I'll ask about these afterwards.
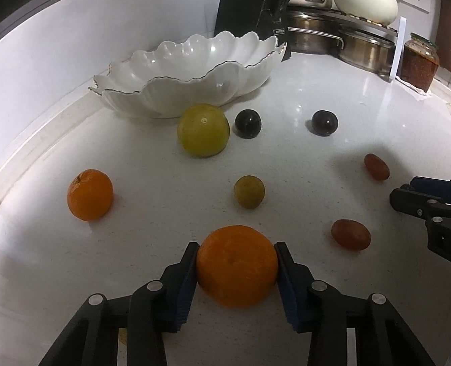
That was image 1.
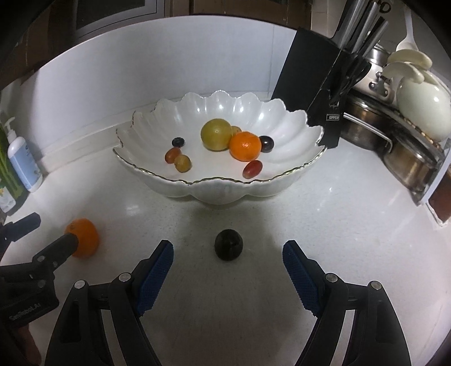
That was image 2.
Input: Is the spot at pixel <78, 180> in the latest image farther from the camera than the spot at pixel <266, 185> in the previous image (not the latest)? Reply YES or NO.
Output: YES
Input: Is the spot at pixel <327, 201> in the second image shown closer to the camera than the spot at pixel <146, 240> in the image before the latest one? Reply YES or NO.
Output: NO
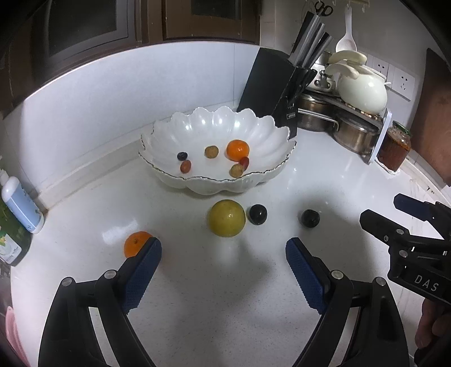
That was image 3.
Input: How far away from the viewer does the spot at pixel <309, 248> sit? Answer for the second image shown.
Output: 15.9 cm
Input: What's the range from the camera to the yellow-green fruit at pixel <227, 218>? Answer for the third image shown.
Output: 20.7 cm
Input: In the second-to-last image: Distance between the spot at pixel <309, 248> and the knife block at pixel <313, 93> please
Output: 24.2 cm
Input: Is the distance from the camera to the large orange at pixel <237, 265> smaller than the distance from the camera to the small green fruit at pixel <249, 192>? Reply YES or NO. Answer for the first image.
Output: YES
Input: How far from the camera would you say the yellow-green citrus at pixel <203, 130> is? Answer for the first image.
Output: 16.8 cm
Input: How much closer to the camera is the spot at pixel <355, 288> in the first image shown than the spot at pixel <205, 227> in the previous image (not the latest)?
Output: 7.9 cm
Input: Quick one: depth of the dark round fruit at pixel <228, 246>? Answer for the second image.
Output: 14.1 cm
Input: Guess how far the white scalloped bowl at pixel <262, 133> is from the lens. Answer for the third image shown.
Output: 36.9 cm
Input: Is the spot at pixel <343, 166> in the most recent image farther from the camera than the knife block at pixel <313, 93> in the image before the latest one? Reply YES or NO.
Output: YES
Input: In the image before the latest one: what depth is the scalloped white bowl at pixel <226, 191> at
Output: 13.8 cm
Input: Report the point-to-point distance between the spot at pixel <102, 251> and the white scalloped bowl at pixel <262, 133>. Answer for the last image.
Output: 38.6 cm
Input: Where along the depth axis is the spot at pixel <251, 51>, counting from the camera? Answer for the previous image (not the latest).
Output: 28.6 cm
